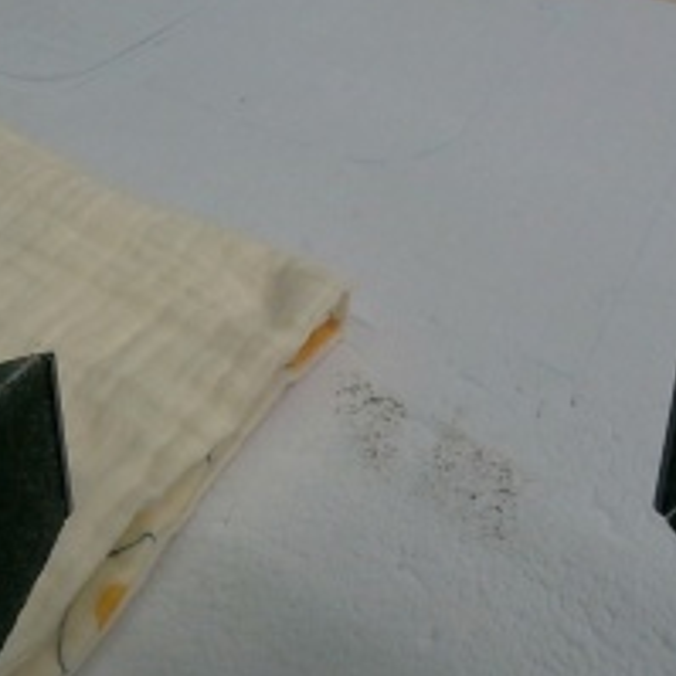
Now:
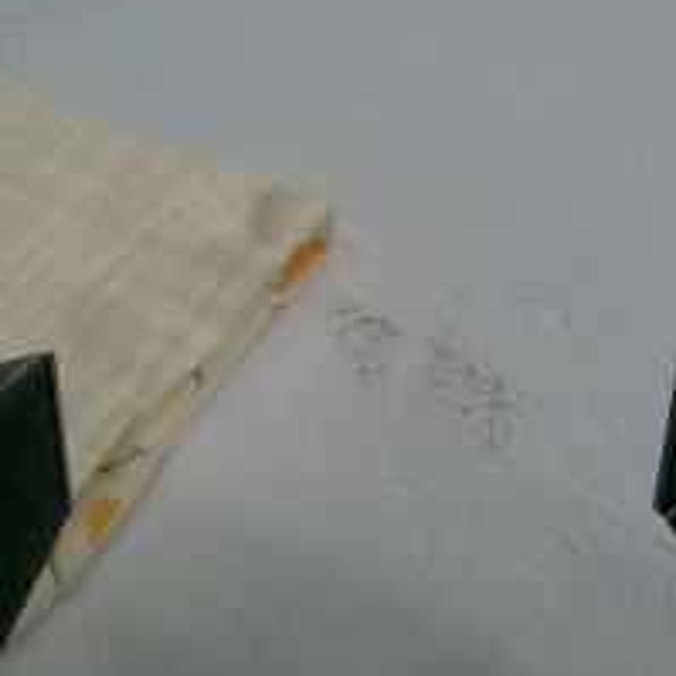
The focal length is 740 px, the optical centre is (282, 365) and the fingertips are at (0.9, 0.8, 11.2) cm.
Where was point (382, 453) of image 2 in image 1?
[389, 539]
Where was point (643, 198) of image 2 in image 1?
[652, 277]
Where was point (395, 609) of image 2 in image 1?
out of view
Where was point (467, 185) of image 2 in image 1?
[477, 259]
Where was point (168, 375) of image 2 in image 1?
[180, 460]
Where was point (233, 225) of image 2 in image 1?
[248, 304]
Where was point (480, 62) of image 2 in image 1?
[492, 132]
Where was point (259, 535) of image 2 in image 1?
[265, 623]
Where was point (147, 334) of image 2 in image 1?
[161, 416]
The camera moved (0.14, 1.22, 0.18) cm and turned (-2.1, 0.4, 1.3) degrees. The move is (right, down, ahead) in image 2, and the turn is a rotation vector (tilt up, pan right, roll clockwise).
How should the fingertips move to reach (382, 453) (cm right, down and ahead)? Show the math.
Same point in image 1: (389, 539)
Lens distortion: small
With the camera's turn undone = (389, 539) rotated by (2.1, -0.4, -1.3) degrees = (386, 508)
Parallax in y = 508 - 453 = 55 px
Pixels from centre = 508 - 365 = 143 px
Depth = (focal length * move down - pixels from centre * move ahead) / parallax = (740 * 1.22 - 143 * 0.18) / 55 = (902.8 - 25.74) / 55 = 877.06 / 55 = 15.9 cm
Right of the camera = (x - centre x) * depth / focal length = (382 - 282) * 15.9 / 740 = 2.1 cm
Down from the camera = (y - centre y) * depth / focal length = (453 - 365) * 15.9 / 740 = 1.9 cm
From the fingertips = (right, down, depth) - fingertips = (2.1, 1.9, 15.9) - (0.9, 0.8, 11.2) = (1.2, 1.1, 4.7) cm
If I closed now, would that point be between the fingertips? no
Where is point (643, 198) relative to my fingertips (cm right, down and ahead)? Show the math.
Same point in image 1: (652, 277)
Lens distortion: small
With the camera's turn undone = (652, 277) rotated by (2.1, -0.4, -1.3) degrees = (645, 241)
Parallax in y = 241 - 198 = 43 px
Pixels from centre = 241 - 365 = -124 px
Depth = (focal length * move down - pixels from centre * move ahead) / parallax = (740 * 1.22 - (-124) * 0.18) / 43 = (902.8 - (-22.32)) / 43 = 925.12 / 43 = 21.5 cm
Right of the camera = (x - centre x) * depth / focal length = (643 - 282) * 21.5 / 740 = 10.5 cm
Down from the camera = (y - centre y) * depth / focal length = (198 - 365) * 21.5 / 740 = -4.9 cm
From the fingertips = (right, down, depth) - fingertips = (10.5, -4.9, 21.5) - (0.9, 0.8, 11.2) = (9.6, -5.7, 10.3) cm
If I closed now, would that point be between the fingertips? no
